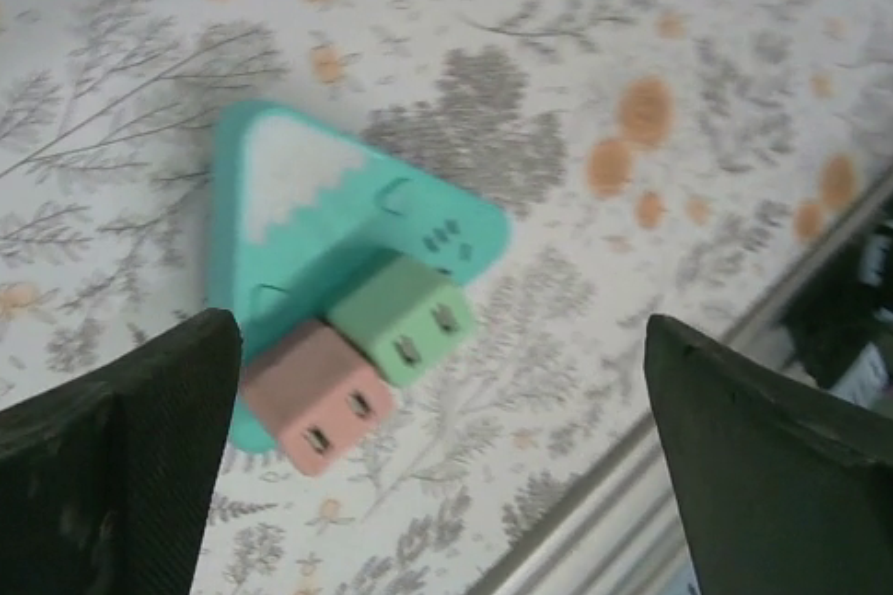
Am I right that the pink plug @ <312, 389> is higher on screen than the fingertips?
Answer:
No
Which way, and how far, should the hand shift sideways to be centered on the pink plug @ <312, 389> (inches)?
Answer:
Left: 1.7 inches
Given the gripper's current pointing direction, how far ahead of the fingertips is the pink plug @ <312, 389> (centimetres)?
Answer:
3.4 centimetres
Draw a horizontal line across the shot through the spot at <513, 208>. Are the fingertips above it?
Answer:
No
